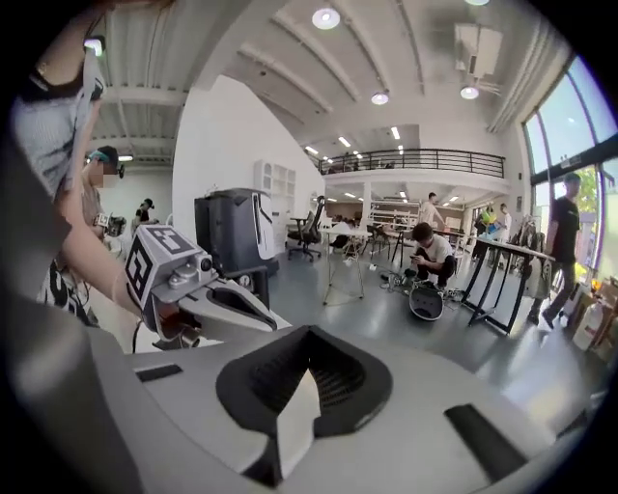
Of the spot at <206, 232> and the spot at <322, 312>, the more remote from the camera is the spot at <206, 232>.
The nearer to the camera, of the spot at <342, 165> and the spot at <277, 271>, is the spot at <277, 271>.
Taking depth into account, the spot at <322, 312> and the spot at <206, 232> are 1.61 meters apart.
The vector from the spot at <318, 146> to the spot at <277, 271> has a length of 7.47 meters.
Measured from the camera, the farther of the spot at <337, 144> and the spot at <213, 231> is the spot at <337, 144>.
